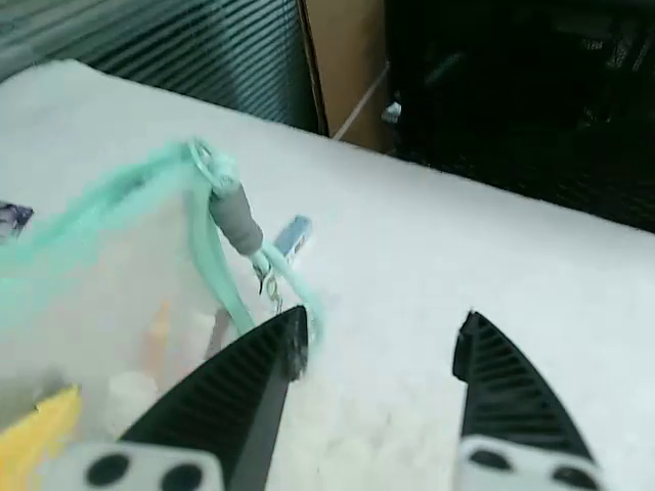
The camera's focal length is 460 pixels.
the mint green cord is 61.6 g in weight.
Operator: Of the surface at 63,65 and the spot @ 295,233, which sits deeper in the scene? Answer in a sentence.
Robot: Of the surface at 63,65 and the spot @ 295,233, the one with the larger depth is the surface at 63,65.
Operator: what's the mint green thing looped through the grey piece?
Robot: it's a mint green cord or strap.
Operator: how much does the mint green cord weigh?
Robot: 61.6 g
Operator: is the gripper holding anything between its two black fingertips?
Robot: no, the gap is empty
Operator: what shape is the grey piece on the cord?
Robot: it's roughly a cylinder.
